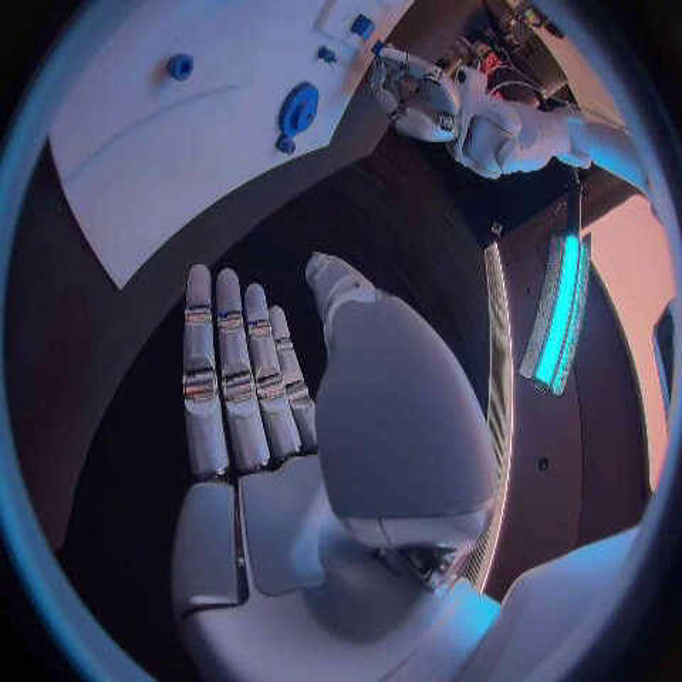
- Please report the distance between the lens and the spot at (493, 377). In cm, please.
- 129.4 cm.
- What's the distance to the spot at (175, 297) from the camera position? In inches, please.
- 9.0 in.
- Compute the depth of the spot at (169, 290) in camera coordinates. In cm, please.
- 20.6 cm.
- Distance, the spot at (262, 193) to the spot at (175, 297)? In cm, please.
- 19.2 cm.
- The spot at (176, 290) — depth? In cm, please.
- 22.3 cm.
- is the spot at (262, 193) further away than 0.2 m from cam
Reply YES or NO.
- YES.
